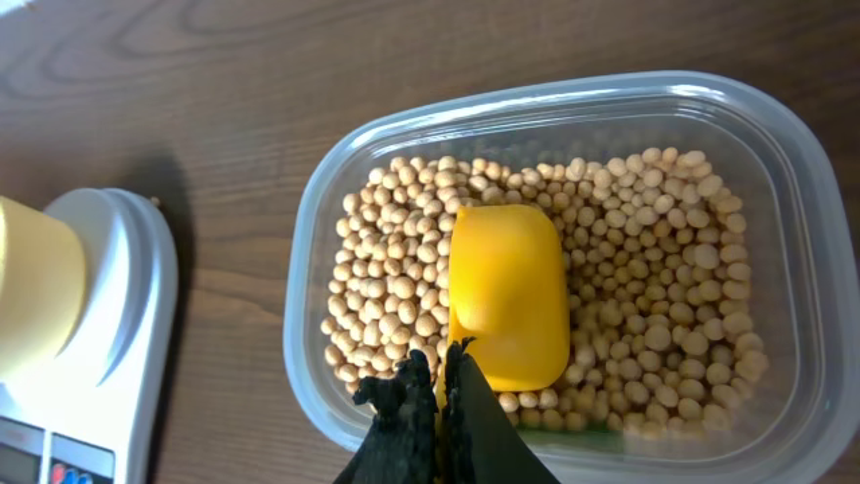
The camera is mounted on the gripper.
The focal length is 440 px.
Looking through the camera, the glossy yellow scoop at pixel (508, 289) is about 0.13 metres away.
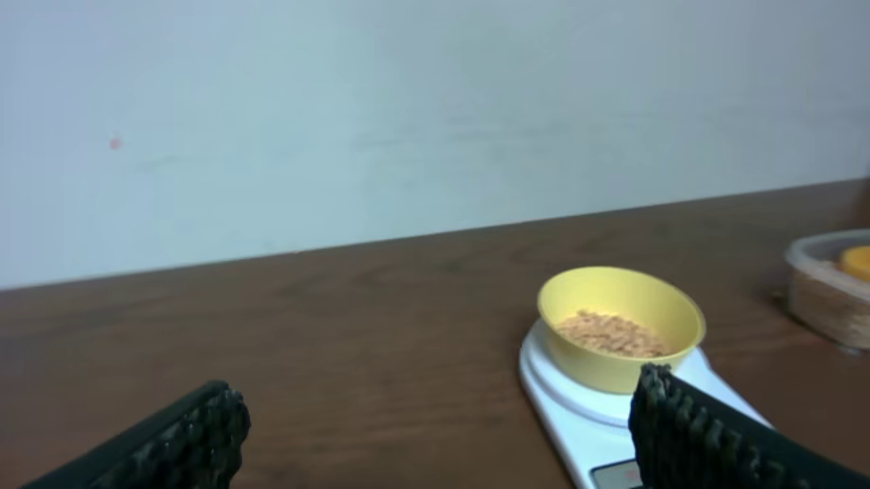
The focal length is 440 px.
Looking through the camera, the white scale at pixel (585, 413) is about 0.32 metres away.
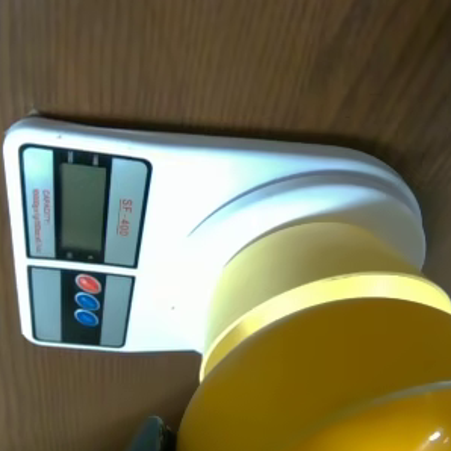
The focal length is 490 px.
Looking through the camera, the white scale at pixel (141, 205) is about 0.22 metres away.
